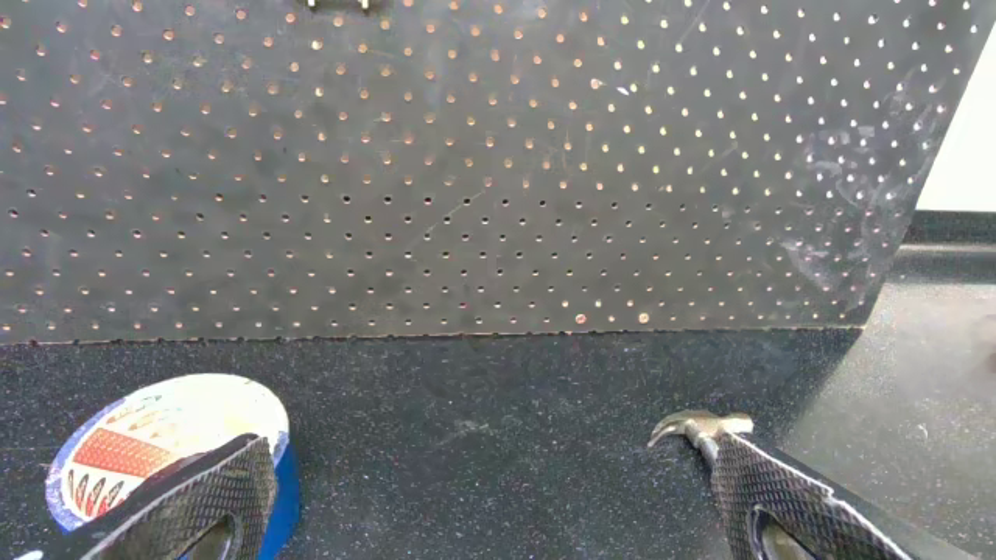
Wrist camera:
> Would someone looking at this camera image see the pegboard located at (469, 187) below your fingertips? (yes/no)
No.
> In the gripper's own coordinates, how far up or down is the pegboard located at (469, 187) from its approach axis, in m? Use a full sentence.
The TCP, moving up or down in the end effector's frame to center on the pegboard located at (469, 187), needs to go 0.027 m down.
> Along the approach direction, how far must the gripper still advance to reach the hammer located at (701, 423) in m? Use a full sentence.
Only counting the approach direction, the hammer located at (701, 423) is forward of the fingertip plane by 0.158 m.
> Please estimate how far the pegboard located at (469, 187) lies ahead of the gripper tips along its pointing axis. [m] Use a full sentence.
In the pointing direction, the distance still to close between the jaws and the pegboard located at (469, 187) is 0.246 m.
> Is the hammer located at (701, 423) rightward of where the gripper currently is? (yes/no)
Yes.
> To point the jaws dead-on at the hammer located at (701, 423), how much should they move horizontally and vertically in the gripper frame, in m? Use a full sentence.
To center the hammer located at (701, 423) on the tool axis, the gripper moves 0.121 m right and 0.145 m down.
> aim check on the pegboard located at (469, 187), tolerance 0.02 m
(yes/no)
No.
